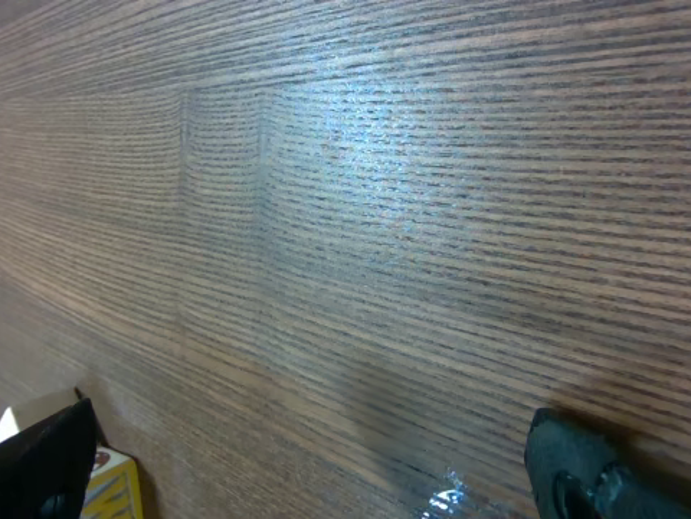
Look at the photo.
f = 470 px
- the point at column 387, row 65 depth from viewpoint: 0.107 m
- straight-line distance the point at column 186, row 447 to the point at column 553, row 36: 0.168 m
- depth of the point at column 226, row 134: 0.137 m
